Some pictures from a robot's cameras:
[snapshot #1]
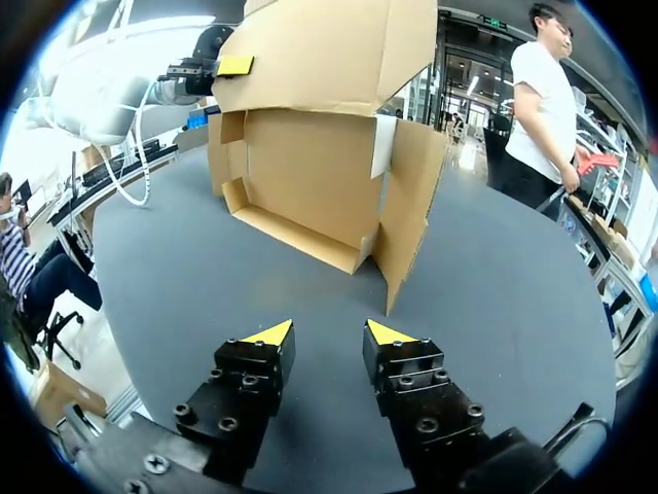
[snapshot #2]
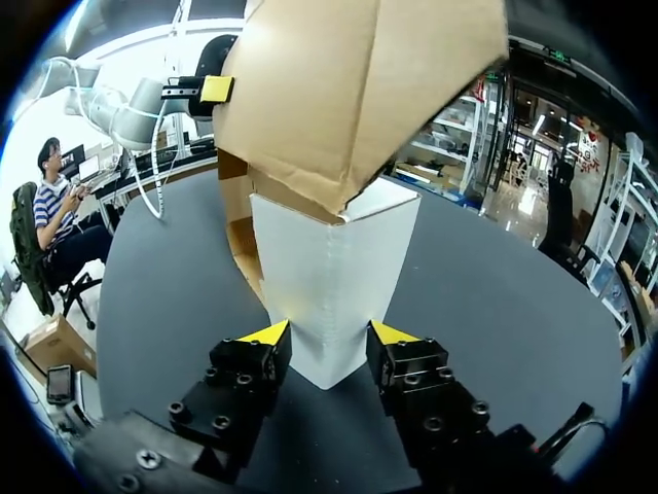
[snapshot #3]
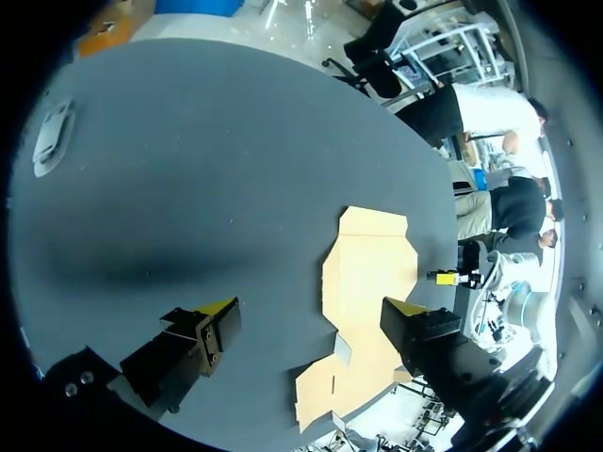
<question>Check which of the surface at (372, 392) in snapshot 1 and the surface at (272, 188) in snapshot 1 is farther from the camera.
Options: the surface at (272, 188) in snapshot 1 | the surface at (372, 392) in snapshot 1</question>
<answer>the surface at (272, 188) in snapshot 1</answer>
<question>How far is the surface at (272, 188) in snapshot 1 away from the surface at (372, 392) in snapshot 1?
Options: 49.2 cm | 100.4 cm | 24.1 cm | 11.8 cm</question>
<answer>24.1 cm</answer>
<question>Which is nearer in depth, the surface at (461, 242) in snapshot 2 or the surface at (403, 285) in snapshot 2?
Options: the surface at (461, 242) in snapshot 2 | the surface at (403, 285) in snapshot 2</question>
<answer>the surface at (403, 285) in snapshot 2</answer>
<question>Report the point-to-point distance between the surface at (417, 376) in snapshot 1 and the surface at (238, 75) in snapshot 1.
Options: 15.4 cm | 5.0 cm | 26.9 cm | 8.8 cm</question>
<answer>26.9 cm</answer>
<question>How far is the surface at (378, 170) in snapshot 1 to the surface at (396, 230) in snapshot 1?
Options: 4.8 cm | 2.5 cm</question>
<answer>4.8 cm</answer>
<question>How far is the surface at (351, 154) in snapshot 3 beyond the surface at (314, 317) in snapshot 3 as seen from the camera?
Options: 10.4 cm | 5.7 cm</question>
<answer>5.7 cm</answer>
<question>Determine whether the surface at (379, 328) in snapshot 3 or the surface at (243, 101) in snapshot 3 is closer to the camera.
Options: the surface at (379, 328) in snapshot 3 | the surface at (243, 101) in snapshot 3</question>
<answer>the surface at (243, 101) in snapshot 3</answer>
